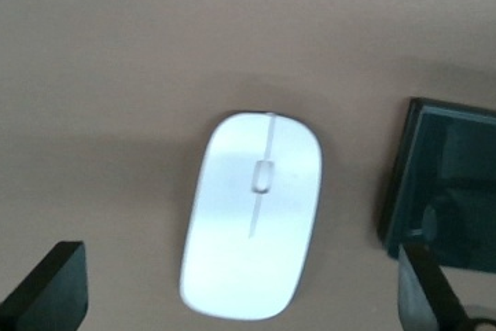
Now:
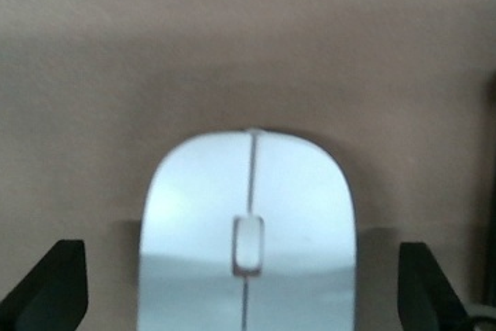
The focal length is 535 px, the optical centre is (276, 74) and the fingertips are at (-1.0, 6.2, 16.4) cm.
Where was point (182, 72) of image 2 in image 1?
[233, 74]
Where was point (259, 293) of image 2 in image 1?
[265, 203]
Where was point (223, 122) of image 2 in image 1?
[253, 105]
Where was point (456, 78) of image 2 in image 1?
[383, 99]
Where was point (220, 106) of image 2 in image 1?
[252, 96]
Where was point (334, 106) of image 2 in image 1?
[315, 105]
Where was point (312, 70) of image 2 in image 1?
[306, 83]
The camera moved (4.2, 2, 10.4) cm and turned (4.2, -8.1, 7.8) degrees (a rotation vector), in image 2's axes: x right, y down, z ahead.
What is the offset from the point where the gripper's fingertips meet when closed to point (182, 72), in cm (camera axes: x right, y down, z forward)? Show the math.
Match in image 1: (233, 74)
Lens distortion: small
Without the rotation = (233, 74) rotated by (-4.2, 8.1, -7.8) degrees = (312, 114)
Shift in x = 312 − 182 = 130 px
Pixels from centre = 312 − 276 = 36 px
Depth = (focal length × move right − pixels from centre × move ahead) / shift = (535 × 4.2 − 36 × 10.4) / 130 = (2247 − 374.4) / 130 = 1872.6 / 130 = 14.4 cm
Right of the camera = (x − centre x) × depth / focal length = (182 − 276) × 14.4 / 535 = -2.5 cm
Down from the camera = (y − centre y) × depth / focal length = (72 − 74) × 14.4 / 535 = -0.1 cm
From the fingertips = (right, down, depth) − fingertips = (-2.5, -0.1, 14.4) − (-1.0, 6.2, 16.4) = (-1.5, -6.3, -2.0) cm
Would the fingertips close on that exact spot? no
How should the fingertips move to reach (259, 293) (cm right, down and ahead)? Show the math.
Match in image 1: (265, 203)
Lens distortion: small
Without the rotation = (265, 203) rotated by (-4.2, 8.1, -7.8) degrees = (362, 242)
Shift in x = 362 − 259 = 103 px
Pixels from centre = 362 − 276 = 86 px
Depth = (focal length × move right − pixels from centre × move ahead) / shift = (535 × 4.2 − 86 × 10.4) / 103 = (2247 − 894.4) / 103 = 1352.6 / 103 = 13.1 cm
Right of the camera = (x − centre x) × depth / focal length = (259 − 276) × 13.1 / 535 = -0.4 cm
Down from the camera = (y − centre y) × depth / focal length = (293 − 74) × 13.1 / 535 = 5.4 cm
From the fingertips = (right, down, depth) − fingertips = (-0.4, 5.4, 13.1) − (-1.0, 6.2, 16.4) = (0.6, -0.8, -3.3) cm
Would the fingertips close on that exact spot? maybe
